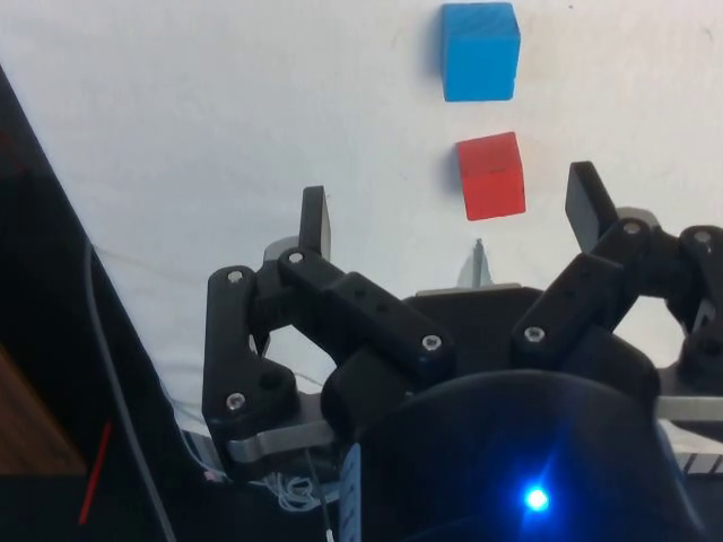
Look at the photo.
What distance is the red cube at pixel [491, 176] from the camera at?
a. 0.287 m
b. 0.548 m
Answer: b. 0.548 m
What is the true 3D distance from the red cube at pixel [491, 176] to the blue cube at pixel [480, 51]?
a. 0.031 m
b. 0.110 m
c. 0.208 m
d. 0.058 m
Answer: b. 0.110 m
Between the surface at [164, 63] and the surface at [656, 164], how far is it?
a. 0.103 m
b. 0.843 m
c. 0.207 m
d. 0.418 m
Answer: d. 0.418 m
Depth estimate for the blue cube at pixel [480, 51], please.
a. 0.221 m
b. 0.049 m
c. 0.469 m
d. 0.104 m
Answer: c. 0.469 m
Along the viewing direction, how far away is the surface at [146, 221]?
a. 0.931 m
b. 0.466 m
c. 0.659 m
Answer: c. 0.659 m
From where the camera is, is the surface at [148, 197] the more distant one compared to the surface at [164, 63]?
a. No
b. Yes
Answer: b. Yes
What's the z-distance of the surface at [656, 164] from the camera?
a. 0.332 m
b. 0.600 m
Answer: b. 0.600 m
